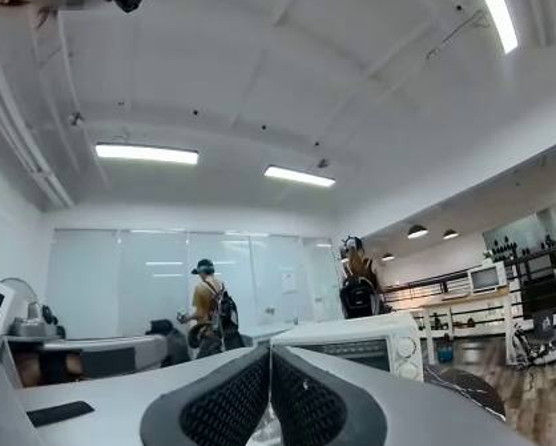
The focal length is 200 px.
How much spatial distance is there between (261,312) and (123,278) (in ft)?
7.057

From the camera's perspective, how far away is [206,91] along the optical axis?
2.356 metres

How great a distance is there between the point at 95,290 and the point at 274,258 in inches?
114.05

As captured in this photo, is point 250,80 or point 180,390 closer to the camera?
point 180,390

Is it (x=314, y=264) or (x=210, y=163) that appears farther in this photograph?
(x=314, y=264)

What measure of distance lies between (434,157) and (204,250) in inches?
157.69

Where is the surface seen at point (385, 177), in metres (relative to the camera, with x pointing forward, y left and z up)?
(3.586, -2.010, 0.887)

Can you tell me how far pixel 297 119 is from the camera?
120.23 inches

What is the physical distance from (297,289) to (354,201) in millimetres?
2213

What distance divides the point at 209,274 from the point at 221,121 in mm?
2243

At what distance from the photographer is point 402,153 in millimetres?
3292

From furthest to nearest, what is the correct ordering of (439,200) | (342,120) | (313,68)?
(342,120)
(439,200)
(313,68)

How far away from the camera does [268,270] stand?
3407 millimetres

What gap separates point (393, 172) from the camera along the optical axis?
11.328ft

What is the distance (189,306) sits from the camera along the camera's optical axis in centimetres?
256.6

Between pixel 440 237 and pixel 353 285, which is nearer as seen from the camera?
pixel 353 285

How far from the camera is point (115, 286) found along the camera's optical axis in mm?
2205

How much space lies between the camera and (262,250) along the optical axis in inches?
139.61

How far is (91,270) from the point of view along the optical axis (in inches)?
83.94

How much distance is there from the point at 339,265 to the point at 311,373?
174.74 inches

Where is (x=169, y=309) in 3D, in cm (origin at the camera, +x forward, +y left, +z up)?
(242.2, 152.2, -118.2)

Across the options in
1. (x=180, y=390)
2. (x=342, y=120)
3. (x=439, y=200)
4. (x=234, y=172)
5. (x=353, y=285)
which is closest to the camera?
(x=180, y=390)

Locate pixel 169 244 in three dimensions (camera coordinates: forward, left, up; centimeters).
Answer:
(287.2, 168.4, -30.1)
